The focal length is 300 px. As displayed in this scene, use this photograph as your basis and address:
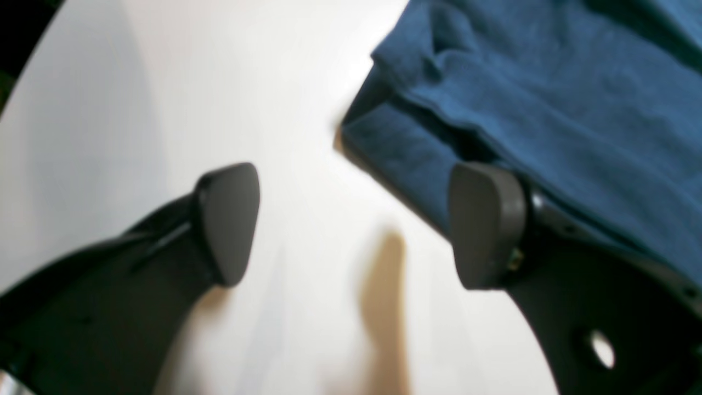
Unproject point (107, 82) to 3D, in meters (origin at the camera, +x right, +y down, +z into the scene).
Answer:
(-0.133, -0.063, 0.156)

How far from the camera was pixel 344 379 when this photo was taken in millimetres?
155

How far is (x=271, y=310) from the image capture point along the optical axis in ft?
0.505

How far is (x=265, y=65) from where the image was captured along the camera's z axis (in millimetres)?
163

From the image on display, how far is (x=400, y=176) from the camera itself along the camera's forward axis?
162 millimetres

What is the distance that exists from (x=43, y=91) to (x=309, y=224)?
156 millimetres

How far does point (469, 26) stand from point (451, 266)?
138 millimetres

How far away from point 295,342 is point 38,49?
0.679 ft

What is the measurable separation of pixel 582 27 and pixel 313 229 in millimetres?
202

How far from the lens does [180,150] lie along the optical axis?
0.513ft

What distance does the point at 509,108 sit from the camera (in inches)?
6.65

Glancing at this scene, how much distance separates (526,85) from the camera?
0.568 feet

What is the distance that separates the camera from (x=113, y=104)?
0.510 feet

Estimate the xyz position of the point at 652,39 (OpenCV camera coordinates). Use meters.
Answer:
(0.185, -0.101, 0.182)

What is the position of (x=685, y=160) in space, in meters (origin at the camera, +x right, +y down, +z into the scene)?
(0.197, -0.024, 0.175)

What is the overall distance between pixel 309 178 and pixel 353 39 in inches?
3.24

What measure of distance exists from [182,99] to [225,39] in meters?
0.040

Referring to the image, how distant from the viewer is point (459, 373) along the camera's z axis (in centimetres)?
16.0
